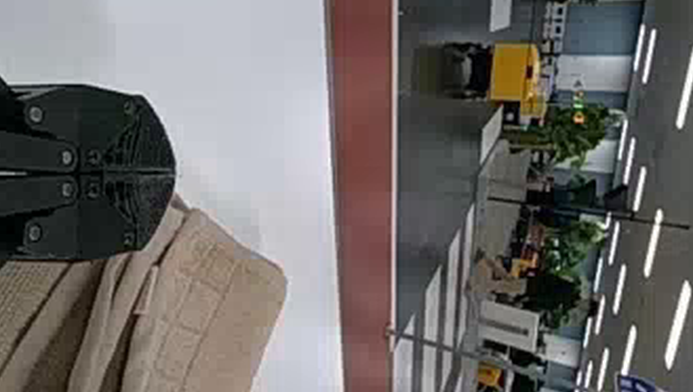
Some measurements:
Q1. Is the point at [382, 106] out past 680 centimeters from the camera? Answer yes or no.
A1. no

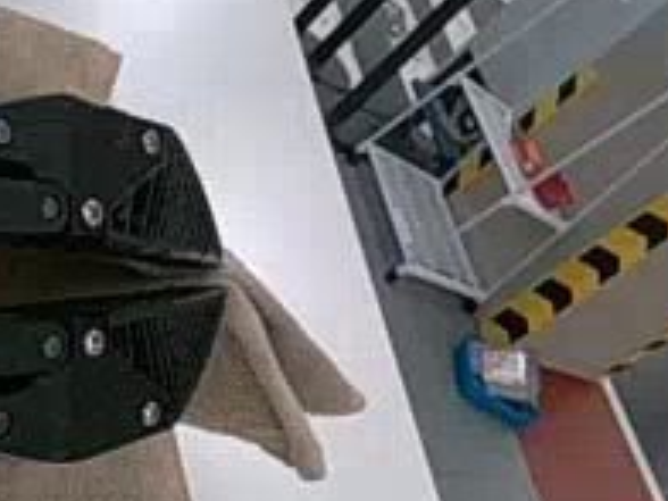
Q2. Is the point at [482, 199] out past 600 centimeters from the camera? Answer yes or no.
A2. no

